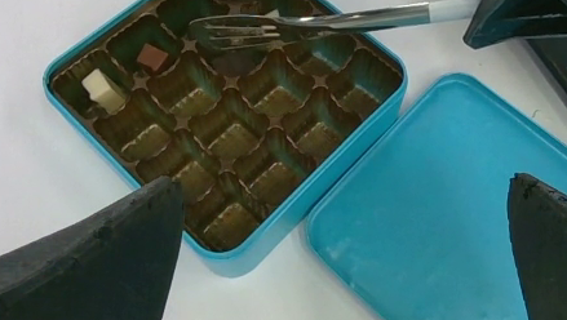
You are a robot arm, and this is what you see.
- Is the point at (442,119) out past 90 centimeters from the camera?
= No.
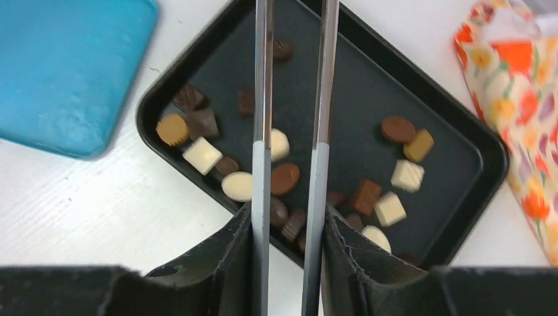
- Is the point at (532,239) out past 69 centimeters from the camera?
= No.
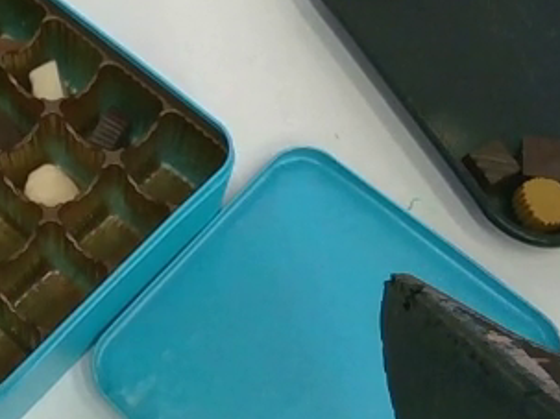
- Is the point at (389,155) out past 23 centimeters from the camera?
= Yes.
